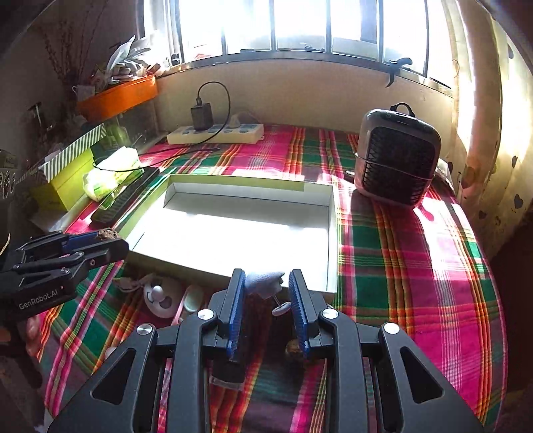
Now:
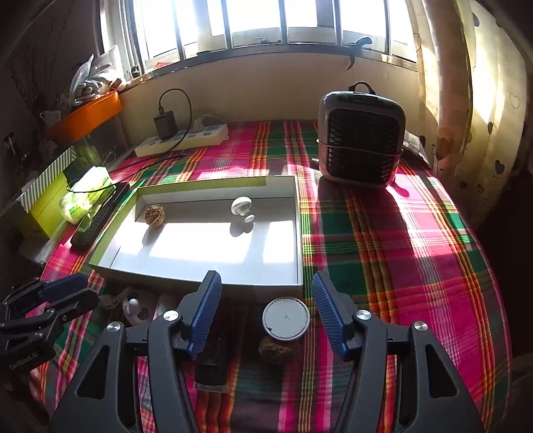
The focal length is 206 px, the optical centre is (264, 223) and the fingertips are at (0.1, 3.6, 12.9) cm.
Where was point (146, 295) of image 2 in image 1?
[171, 284]
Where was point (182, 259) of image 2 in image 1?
[209, 252]
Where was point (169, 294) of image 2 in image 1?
[196, 286]
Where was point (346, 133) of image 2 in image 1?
[385, 151]
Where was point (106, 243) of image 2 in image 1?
[131, 224]
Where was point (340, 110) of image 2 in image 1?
[382, 128]
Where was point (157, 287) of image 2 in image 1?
[183, 276]
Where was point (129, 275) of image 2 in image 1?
[153, 260]
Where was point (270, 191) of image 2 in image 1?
[305, 197]
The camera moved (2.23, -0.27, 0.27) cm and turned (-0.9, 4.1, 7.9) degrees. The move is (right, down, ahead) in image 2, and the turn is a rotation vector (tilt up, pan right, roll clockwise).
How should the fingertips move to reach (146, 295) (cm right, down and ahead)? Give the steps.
Match in image 1: (171, 284)
Lens distortion: too large to triangulate
Depth ≈ 17.3 cm
Right of the camera ≈ -11.9 cm
Down from the camera ≈ 7.3 cm
Offset = (right, down, depth) - fingertips = (-11.9, 7.3, 17.3) - (0.1, 3.6, 12.9) = (-12.0, 3.7, 4.4) cm
Between the fingers? no
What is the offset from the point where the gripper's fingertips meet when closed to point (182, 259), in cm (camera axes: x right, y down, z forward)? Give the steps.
Match in image 1: (209, 252)
Lens distortion: too large to triangulate
Depth ≈ 21.7 cm
Right of the camera ≈ -9.4 cm
Down from the camera ≈ 4.1 cm
Offset = (right, down, depth) - fingertips = (-9.4, 4.1, 21.7) - (0.1, 3.6, 12.9) = (-9.5, 0.5, 8.8) cm
Between the fingers? no
